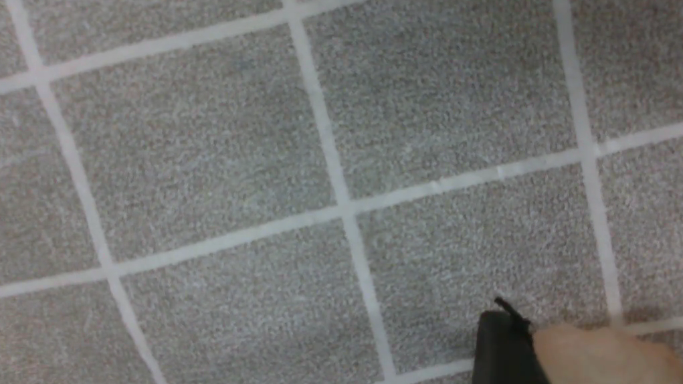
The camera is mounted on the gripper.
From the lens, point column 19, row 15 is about 11.4 cm away.
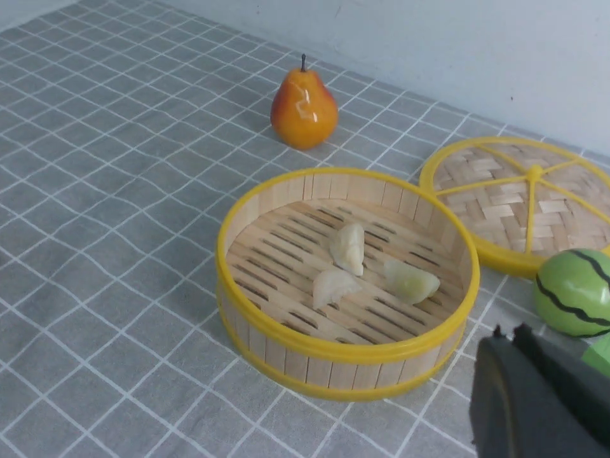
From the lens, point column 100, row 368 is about 45.7 cm away.
